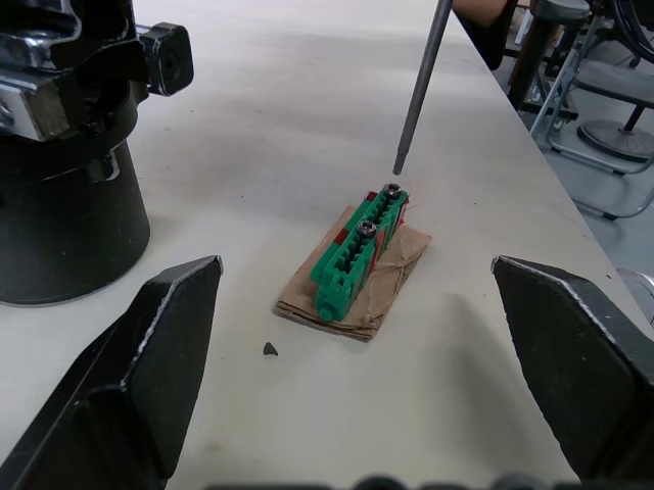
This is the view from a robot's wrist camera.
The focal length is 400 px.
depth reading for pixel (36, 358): 9.2 centimeters
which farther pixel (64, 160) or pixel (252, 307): pixel (252, 307)
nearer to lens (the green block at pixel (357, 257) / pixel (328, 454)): pixel (328, 454)
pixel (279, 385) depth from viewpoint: 9.3 centimeters
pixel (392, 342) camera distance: 10.4 centimeters
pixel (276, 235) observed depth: 13.2 centimeters
